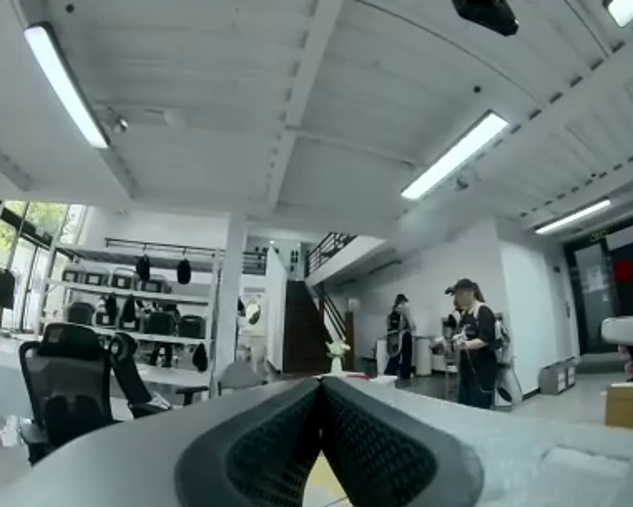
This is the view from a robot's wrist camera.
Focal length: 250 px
**Question:** Tell me: the point at (319, 117) or the point at (422, 235), which is nearer the camera?
**Answer:** point at (319, 117)

**Question:** If I'm looking through this camera, how far away is the point at (331, 205)? (in m) Digits only.
**Answer:** 3.54

**Question:** Is the point at (520, 276) at less than 2 meters from the camera? Write 1 for yes and 0 for no.
**Answer:** 0

**Question:** Give the depth of the point at (547, 200) relative to the camera. (in m) Digits only.
**Answer:** 3.00

